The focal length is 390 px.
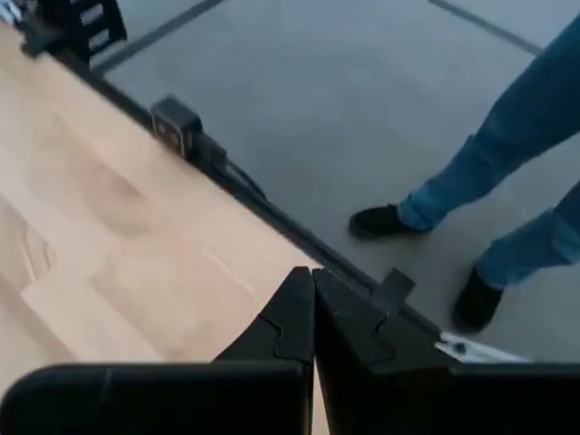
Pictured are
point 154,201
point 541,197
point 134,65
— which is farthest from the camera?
point 134,65

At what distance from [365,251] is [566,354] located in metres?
0.639

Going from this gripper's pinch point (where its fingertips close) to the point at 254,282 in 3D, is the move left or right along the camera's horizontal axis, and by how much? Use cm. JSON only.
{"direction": "left", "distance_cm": 3.9}

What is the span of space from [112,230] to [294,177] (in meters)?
1.043

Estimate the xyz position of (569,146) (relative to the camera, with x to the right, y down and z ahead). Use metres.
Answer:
(1.080, -0.273, 1.540)

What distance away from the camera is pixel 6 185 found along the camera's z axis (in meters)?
0.376

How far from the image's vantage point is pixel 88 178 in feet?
1.272

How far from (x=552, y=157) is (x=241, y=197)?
154.0 cm

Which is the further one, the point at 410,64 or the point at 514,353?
the point at 410,64

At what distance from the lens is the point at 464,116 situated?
5.189 ft

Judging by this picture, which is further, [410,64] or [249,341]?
[410,64]

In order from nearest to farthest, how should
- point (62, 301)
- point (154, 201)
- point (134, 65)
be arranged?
1. point (62, 301)
2. point (154, 201)
3. point (134, 65)

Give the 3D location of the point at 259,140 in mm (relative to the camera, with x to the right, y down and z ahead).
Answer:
(-115, -283, 1445)

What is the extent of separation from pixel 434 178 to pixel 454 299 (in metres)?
0.377

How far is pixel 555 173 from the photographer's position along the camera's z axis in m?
1.472

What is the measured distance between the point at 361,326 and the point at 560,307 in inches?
56.02

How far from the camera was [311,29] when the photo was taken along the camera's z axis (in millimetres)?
1775

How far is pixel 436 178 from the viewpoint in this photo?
3.732ft

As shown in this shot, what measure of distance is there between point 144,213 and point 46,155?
0.131 metres

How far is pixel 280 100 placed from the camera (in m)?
1.547

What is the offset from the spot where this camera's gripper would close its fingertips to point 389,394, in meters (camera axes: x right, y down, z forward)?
(0.007, 0.003, -0.058)

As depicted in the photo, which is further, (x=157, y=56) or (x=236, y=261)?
(x=157, y=56)

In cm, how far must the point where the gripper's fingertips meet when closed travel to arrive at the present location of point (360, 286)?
25.6

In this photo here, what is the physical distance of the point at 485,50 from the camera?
179.4cm

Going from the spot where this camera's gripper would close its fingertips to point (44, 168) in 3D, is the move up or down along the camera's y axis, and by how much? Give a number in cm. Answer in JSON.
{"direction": "up", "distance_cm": 7.0}

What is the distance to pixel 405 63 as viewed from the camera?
1710 mm

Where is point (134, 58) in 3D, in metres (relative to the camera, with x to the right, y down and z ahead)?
(-0.650, -0.664, 1.610)
